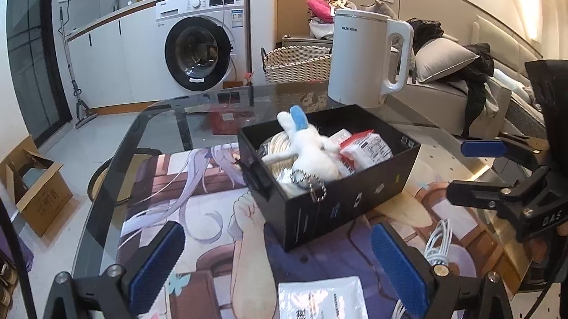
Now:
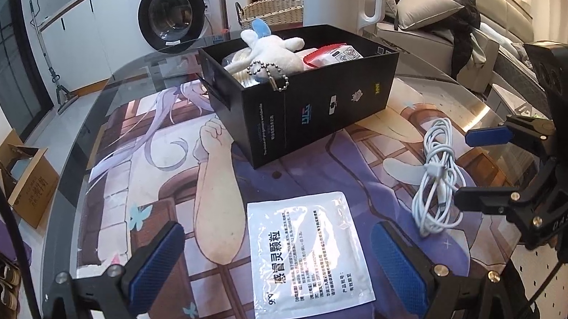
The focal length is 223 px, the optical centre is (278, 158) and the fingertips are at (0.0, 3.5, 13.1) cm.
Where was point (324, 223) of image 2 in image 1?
[342, 304]
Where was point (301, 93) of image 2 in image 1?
[334, 195]
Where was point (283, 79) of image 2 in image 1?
[321, 190]
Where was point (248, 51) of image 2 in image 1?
[284, 136]
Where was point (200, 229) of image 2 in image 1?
[236, 302]
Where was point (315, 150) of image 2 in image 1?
[338, 236]
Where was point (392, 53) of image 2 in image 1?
[414, 147]
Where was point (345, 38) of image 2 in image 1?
[372, 124]
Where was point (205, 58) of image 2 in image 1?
[245, 143]
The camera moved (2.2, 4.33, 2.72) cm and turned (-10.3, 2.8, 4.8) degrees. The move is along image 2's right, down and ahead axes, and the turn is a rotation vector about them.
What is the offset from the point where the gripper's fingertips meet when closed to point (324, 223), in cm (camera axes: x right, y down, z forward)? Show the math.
In image 1: (342, 304)
Lens distortion: too large to triangulate
Estimated depth: about 14.3 cm
Right of the camera: about 3.1 cm
Down from the camera: about 4.4 cm
From the fingertips = (right, down, depth) - fingertips = (3.1, 4.4, 14.3) - (0.0, 3.5, 13.1) = (3.1, 0.9, 1.2) cm
Would the fingertips close on that exact spot? maybe
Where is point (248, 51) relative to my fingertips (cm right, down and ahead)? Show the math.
In image 1: (284, 136)
Lens distortion: too large to triangulate
Estimated depth: about 19.7 cm
Right of the camera: about -2.9 cm
Down from the camera: about -10.4 cm
From the fingertips = (right, down, depth) - fingertips = (-2.9, -10.4, 19.7) - (0.0, 3.5, 13.1) = (-2.9, -13.9, 6.6) cm
Would the fingertips close on that exact spot? no
